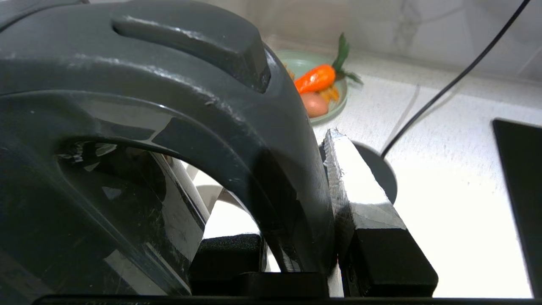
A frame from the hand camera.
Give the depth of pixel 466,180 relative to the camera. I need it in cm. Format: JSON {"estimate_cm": 42.4}
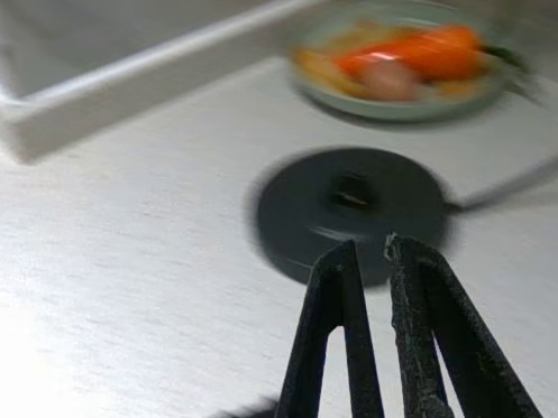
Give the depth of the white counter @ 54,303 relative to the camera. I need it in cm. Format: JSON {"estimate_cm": 46.6}
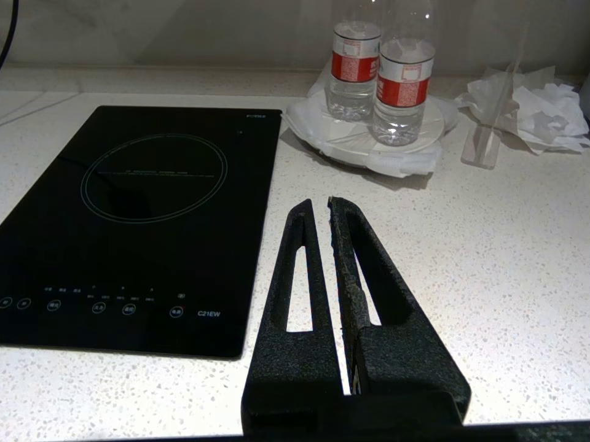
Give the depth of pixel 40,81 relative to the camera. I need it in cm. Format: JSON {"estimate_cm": 69.3}
